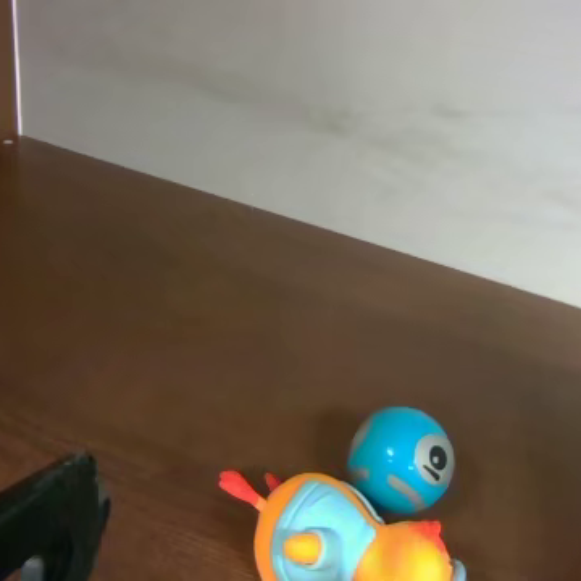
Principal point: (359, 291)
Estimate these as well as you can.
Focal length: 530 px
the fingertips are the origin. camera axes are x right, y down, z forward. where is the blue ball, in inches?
(0.9, 2.0, 7.1)
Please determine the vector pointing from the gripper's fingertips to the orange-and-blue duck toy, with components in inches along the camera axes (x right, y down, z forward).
(-0.5, 2.9, 5.0)
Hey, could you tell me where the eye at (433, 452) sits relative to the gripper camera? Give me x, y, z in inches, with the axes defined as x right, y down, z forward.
(1.6, 3.4, 11.0)
